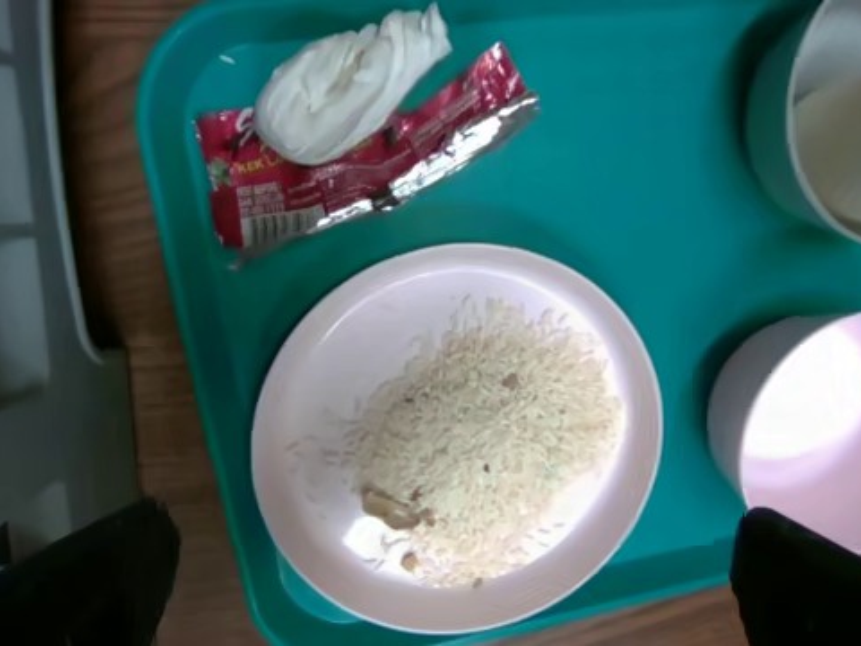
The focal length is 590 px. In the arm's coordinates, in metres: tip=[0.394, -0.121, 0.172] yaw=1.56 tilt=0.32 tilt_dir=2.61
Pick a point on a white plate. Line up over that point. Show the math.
White plate: at (332, 361)
Going straight down, the gripper lands at: (392, 336)
Gap right in the picture ≈ -0.026 m
Gap up in the picture ≈ -0.010 m
Picture right, in the arm's axes = (cos(yaw), sin(yaw)) = (cos(1.56), sin(1.56)) = (0.011, 1.000)
Picture up, in the arm's axes = (-sin(yaw), cos(yaw)) = (-1.000, 0.011)
Move = gap right × picture right + gap up × picture up = -0.026 × (0.011, 1.000) + (-0.010) × (-1.000, 0.011) = (0.010, -0.026) m
Target = tip + move = (0.394, -0.121) + (0.010, -0.026) = (0.404, -0.147) m
Distance to move = √(0.010² + (-0.026)²) = 0.028 m
Lined up to begin with (within 0.02 m)? 0.028 ≥ 0.02, so no
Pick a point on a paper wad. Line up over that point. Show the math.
Paper wad: at (352, 83)
Going straight down, the gripper lands at: (392, 336)
Gap right in the picture ≈ -0.015 m
Gap up in the picture ≈ 0.100 m
Picture right, in the arm's axes = (cos(yaw), sin(yaw)) = (cos(1.56), sin(1.56)) = (0.011, 1.000)
Picture up, in the arm's axes = (-sin(yaw), cos(yaw)) = (-1.000, 0.011)
Move = gap right × picture right + gap up × picture up = -0.015 × (0.011, 1.000) + 0.100 × (-1.000, 0.011) = (-0.100, -0.014) m
Target = tip + move = (0.394, -0.121) + (-0.100, -0.014) = (0.294, -0.135) m
Distance to move = √((-0.100)² + (-0.014)²) = 0.101 m
Lined up to begin with (within 0.02 m)? 0.101 ≥ 0.02, so no
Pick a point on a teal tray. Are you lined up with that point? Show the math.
Teal tray: at (653, 235)
Going straight down, the gripper lands at: (392, 336)
Gap right in the picture ≈ 0.127 m
Gap up in the picture ≈ 0.043 m
Picture right, in the arm's axes = (cos(yaw), sin(yaw)) = (cos(1.56), sin(1.56)) = (0.011, 1.000)
Picture up, in the arm's axes = (-sin(yaw), cos(yaw)) = (-1.000, 0.011)
Move = gap right × picture right + gap up × picture up = 0.127 × (0.011, 1.000) + 0.043 × (-1.000, 0.011) = (-0.042, 0.127) m
Target = tip + move = (0.394, -0.121) + (-0.042, 0.127) = (0.352, 0.006) m
Distance to move = √((-0.042)² + 0.127²) = 0.134 m
Lined up (within 0.02 m)? 0.134 ≥ 0.02, so no
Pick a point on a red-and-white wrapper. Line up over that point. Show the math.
Red-and-white wrapper: at (404, 164)
Going straight down, the gripper lands at: (392, 336)
Gap right in the picture ≈ 0.005 m
Gap up in the picture ≈ 0.072 m
Picture right, in the arm's axes = (cos(yaw), sin(yaw)) = (cos(1.56), sin(1.56)) = (0.011, 1.000)
Picture up, in the arm's axes = (-sin(yaw), cos(yaw)) = (-1.000, 0.011)
Move = gap right × picture right + gap up × picture up = 0.005 × (0.011, 1.000) + 0.072 × (-1.000, 0.011) = (-0.072, 0.006) m
Target = tip + move = (0.394, -0.121) + (-0.072, 0.006) = (0.322, -0.115) m
Distance to move = √((-0.072)² + 0.006²) = 0.072 m
Lined up to begin with (within 0.02 m)? 0.072 ≥ 0.02, so no
